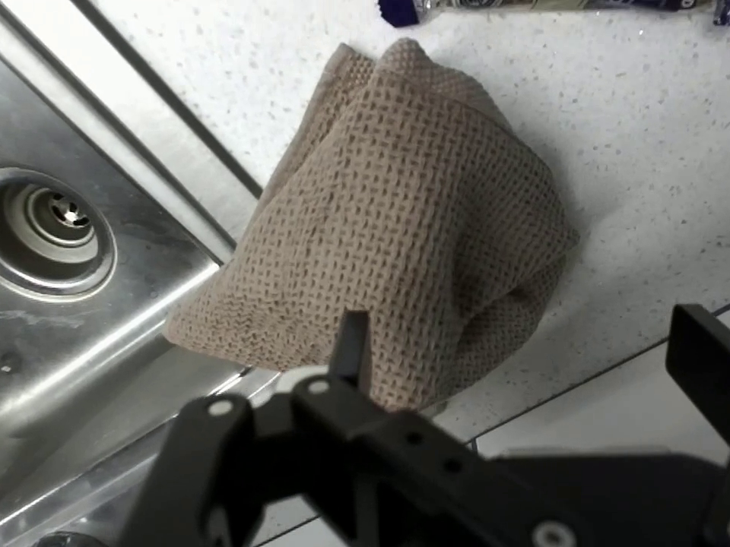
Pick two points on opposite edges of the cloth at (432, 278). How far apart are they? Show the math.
Physical span ≈ 14.8 cm
Opposite edges: (271, 177), (527, 339)
Apparent span = √((527 − 271)² + (339 − 177)²) = 303 px
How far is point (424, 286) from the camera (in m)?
0.214
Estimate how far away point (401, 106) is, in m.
0.211
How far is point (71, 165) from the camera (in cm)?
40.5
